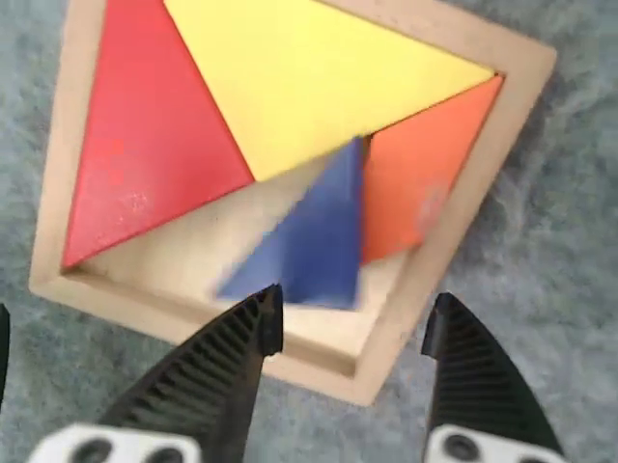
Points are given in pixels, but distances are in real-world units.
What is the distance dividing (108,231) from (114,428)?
0.07 meters

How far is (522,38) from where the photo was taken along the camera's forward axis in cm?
11.0

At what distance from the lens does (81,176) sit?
126 millimetres

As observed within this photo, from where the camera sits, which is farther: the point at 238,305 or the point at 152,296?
the point at 152,296

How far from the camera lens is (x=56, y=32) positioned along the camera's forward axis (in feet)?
0.40

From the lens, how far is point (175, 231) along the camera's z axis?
0.14 metres

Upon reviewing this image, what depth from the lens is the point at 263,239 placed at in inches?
5.38

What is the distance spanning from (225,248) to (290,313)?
31 millimetres

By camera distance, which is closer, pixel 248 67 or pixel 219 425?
pixel 219 425

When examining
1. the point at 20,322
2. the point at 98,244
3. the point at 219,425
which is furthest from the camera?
the point at 20,322

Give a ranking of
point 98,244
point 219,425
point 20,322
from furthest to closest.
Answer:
point 20,322 > point 98,244 > point 219,425

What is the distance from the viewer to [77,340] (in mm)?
159

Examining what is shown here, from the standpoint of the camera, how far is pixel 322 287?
5.29 inches

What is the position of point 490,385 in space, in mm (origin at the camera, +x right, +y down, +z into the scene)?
(35, 31, 89)

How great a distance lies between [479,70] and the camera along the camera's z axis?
0.369ft

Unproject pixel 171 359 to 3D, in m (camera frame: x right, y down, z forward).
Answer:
(-0.032, 0.027, 0.094)

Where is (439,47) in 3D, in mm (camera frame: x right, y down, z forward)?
(31, -47, 111)

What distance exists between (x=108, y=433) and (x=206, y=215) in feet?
0.24

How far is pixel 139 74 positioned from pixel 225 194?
3.8 cm

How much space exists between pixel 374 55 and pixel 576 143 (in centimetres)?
6.3

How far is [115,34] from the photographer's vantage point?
112mm

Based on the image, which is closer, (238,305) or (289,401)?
(238,305)

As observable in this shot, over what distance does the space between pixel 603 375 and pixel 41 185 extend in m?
0.20
